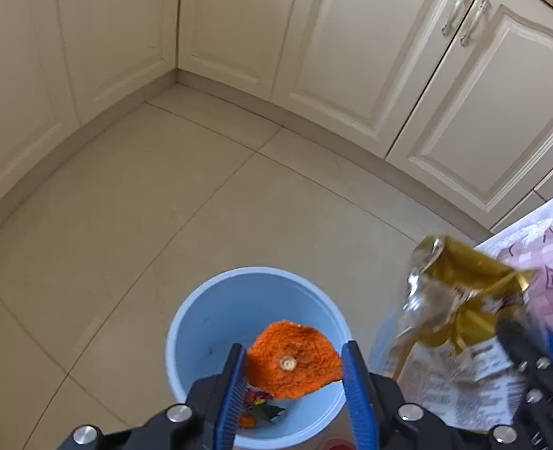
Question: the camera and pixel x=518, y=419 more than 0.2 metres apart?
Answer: Nope.

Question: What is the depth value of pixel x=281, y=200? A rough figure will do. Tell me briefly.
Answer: The range from the camera to pixel x=281, y=200 is 0.88 metres.

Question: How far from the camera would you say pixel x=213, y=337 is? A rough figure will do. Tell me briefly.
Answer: The range from the camera to pixel x=213, y=337 is 0.55 metres.

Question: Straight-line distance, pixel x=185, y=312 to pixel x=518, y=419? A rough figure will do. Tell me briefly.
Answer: The estimated distance from pixel x=518, y=419 to pixel x=185, y=312 is 0.38 metres.

